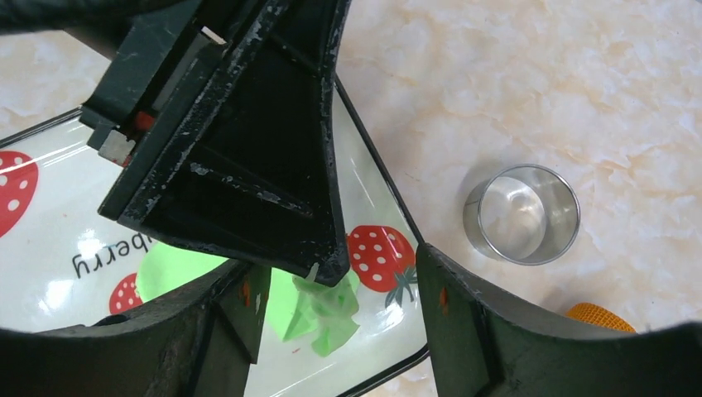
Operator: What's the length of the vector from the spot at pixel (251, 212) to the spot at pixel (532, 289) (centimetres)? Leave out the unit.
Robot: 23.5
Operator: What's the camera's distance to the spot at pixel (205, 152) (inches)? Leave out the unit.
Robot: 4.0
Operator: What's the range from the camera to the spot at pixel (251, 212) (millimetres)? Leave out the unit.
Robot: 117
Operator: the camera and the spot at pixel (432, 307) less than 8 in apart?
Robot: yes
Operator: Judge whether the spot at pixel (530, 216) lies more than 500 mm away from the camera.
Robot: no
